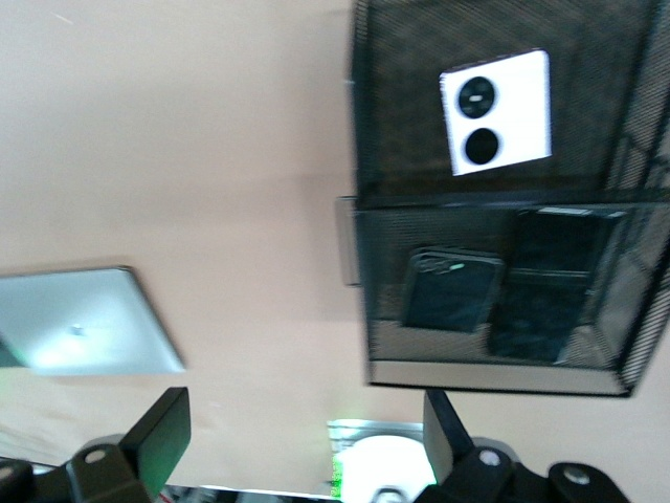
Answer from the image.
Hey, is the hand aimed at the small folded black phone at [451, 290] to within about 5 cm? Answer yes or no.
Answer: No
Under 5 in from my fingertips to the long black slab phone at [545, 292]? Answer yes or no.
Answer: No
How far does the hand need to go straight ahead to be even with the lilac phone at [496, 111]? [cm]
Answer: 16.7
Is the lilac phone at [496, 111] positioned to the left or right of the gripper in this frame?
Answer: right
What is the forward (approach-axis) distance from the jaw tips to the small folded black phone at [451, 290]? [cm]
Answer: 18.5
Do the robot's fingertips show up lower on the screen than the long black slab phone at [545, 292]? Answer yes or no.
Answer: Yes
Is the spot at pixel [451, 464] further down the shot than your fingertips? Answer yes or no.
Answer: Yes
